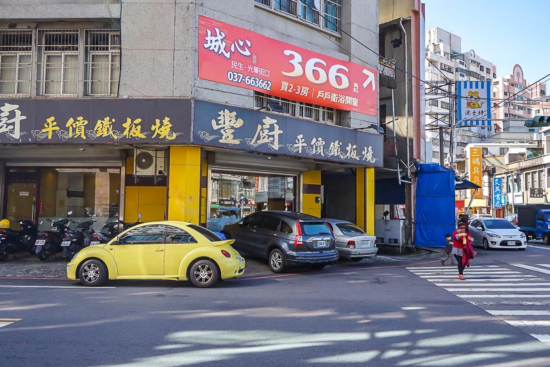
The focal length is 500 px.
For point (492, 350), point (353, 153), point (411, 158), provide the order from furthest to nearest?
point (411, 158), point (353, 153), point (492, 350)

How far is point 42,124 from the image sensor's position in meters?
14.4

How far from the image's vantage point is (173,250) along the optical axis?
11302 millimetres

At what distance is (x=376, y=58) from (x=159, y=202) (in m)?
10.7

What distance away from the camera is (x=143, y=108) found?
14185mm

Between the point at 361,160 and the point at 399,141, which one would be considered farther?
the point at 399,141

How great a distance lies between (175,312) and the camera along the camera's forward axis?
8.33 m

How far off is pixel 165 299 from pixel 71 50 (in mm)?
10112

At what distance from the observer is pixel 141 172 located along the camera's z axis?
16.7m

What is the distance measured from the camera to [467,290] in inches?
428

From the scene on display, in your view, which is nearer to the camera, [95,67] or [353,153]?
[95,67]

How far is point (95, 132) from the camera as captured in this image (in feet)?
46.7

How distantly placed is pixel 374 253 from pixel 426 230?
723 centimetres

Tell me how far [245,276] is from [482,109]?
1794 centimetres

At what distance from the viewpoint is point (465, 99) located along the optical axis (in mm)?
25509

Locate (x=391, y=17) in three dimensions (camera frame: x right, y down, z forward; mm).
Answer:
(5938, -8477, 24930)

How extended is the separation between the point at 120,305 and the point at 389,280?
700cm

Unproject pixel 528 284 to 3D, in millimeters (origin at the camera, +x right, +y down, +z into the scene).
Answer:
(6065, 2416, 11617)

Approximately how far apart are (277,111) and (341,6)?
19.9 ft

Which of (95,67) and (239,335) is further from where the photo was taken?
(95,67)

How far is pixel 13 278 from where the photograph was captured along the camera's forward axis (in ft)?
43.2

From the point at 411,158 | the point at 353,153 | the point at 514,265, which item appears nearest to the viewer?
the point at 514,265

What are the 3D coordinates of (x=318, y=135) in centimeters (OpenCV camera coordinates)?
(158, -171, 1778)
